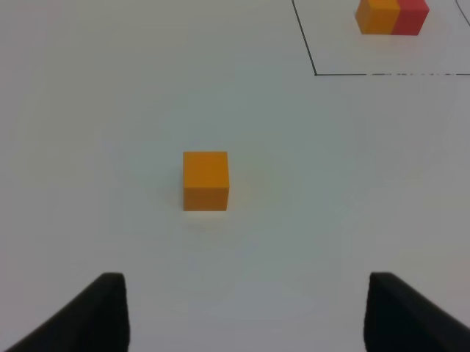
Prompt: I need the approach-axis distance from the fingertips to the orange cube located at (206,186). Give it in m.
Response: Roughly 0.243 m

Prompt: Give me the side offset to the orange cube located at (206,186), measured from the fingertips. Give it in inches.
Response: Left 1.2 in

